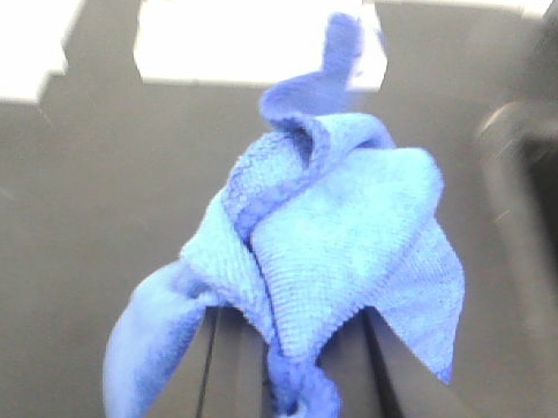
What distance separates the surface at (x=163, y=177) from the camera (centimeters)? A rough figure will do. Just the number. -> 45
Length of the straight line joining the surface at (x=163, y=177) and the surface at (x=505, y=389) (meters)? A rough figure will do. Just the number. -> 0.28
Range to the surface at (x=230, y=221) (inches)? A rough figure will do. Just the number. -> 5
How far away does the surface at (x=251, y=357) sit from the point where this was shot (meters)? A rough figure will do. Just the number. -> 0.09
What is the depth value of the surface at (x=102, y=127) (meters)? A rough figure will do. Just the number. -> 0.48
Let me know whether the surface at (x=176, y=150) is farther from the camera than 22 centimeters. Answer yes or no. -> Yes.
